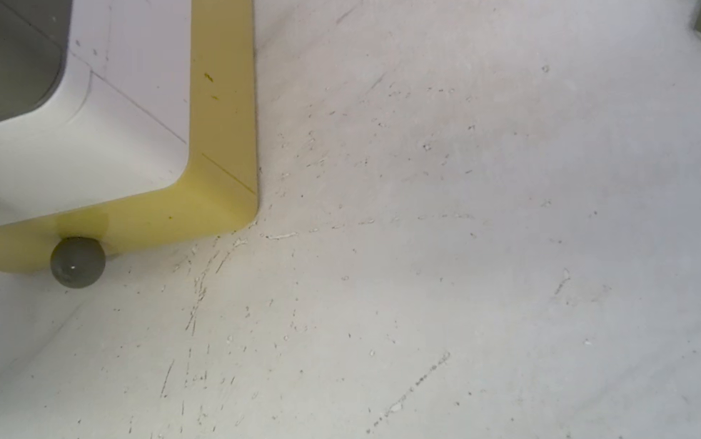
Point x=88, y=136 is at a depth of 7 in.
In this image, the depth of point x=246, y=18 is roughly 12 in.
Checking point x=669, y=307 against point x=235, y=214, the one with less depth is point x=669, y=307.
